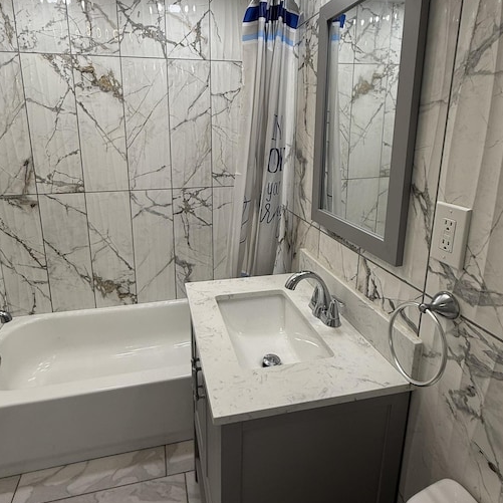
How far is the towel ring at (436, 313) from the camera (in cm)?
80.6
